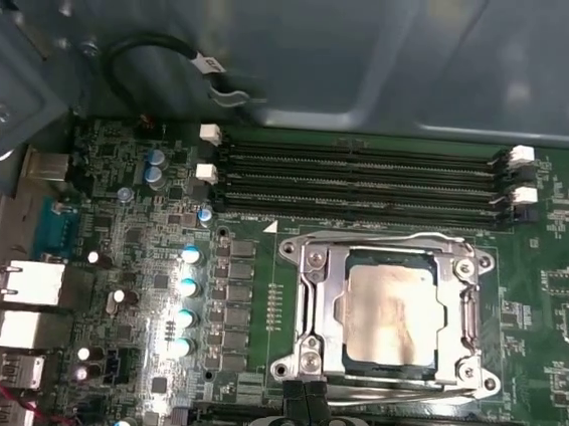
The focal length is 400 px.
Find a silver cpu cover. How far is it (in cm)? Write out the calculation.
Location: (388, 303)
Edge pixels: (385, 398), (388, 237)
Size in pixels = √((388 - 385)² + (398 - 237)²) = 161 px
True size ≈ 7.3 cm
Distance from the camera = focal length × true size / size in pixels = 400 × 7.3 / 161 = 18.1 cm
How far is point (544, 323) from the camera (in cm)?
18.5
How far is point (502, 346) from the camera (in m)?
0.182
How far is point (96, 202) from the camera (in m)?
0.194
